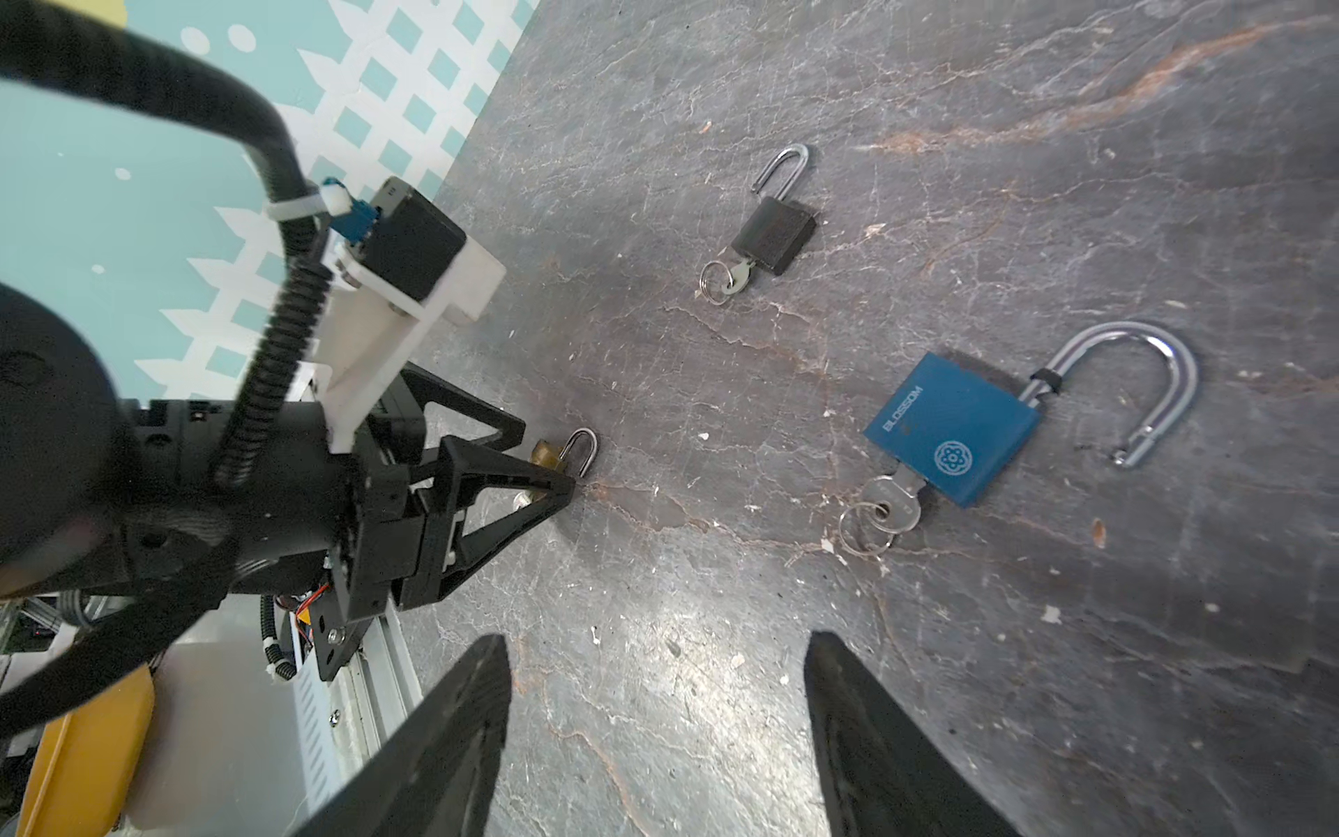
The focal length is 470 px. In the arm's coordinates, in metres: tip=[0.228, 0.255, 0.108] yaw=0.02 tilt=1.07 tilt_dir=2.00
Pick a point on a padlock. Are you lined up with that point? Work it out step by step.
Padlock: at (778, 228)
Going straight down, the gripper lands at: (816, 659)
Offset right in the picture ≈ 0.015 m, ignoring height (the point only appears left of the landing spot because of the viewpoint)
Offset up in the picture ≈ 0.168 m
Picture right, in the arm's axes = (cos(yaw), sin(yaw)) = (cos(0.02), sin(0.02)) = (1.000, 0.020)
Picture up, in the arm's axes = (-sin(yaw), cos(yaw)) = (-0.020, 1.000)
Move = offset right × picture right + offset up × picture up = 0.015 × (1.000, 0.020) + 0.168 × (-0.020, 1.000) = (0.012, 0.168) m
Target = tip + move = (0.228, 0.255) + (0.012, 0.168) = (0.240, 0.423) m
Length of the move = √(0.012² + 0.168²) = 0.168 m
Lined up (within 0.02 m)? 0.168 ≥ 0.02, so no
